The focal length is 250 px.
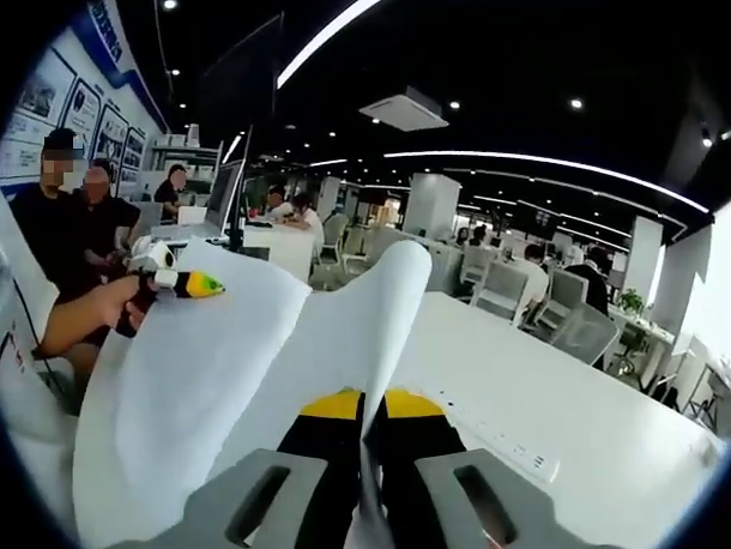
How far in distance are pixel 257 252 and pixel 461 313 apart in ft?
5.332

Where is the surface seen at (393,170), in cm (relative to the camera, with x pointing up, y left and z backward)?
(257.7, -68.8, -586.9)

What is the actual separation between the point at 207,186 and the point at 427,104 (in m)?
4.072

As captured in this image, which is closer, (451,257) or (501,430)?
(501,430)

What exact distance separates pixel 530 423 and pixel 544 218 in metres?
2.763

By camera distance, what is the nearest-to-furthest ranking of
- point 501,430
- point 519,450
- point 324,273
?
point 519,450, point 501,430, point 324,273

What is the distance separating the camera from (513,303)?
1907mm

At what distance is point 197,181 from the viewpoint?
3.776 m

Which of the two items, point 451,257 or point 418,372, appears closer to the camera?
point 418,372

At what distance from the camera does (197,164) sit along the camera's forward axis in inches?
148.05

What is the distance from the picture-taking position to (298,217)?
8.287 feet

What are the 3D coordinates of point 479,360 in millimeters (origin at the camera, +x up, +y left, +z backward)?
(-214, -285, -559)

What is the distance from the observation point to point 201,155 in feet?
12.310

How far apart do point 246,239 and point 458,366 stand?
1.850m

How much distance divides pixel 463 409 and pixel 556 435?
0.203 metres

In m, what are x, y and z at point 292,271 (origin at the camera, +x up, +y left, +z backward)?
(0.027, 0.637, -2.156)

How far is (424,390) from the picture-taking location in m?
0.421

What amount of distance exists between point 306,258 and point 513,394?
2.006 meters

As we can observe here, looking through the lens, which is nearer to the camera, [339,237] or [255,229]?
[255,229]

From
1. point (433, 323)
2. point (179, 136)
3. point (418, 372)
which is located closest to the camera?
point (418, 372)

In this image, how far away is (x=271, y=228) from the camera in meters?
2.150

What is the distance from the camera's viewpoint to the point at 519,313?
184.2cm

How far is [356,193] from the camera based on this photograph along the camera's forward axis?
584.5cm
